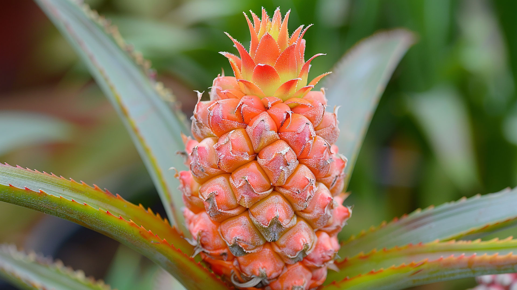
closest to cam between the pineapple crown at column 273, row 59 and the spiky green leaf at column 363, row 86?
the pineapple crown
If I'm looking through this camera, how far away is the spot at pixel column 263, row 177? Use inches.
9.2 in
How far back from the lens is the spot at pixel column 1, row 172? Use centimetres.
21.9 cm
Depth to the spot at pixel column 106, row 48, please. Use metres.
0.307 m
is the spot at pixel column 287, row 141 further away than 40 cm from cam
no
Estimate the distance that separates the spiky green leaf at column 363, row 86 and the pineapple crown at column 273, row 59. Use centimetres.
11.1 cm
